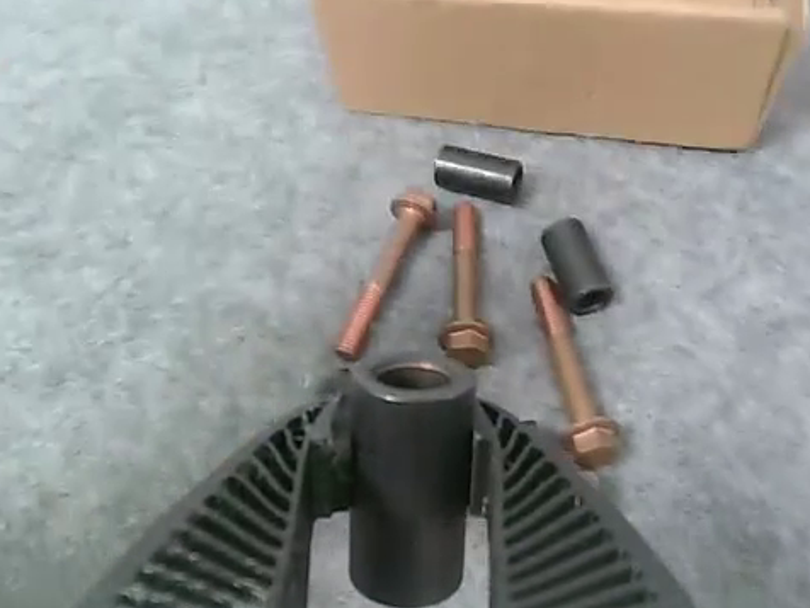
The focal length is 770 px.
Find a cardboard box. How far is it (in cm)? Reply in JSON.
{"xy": [628, 9], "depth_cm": 27.6}
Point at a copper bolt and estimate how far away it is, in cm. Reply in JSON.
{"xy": [594, 438], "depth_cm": 24.6}
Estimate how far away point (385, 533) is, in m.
0.125
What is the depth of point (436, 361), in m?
0.131
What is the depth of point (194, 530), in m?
0.092
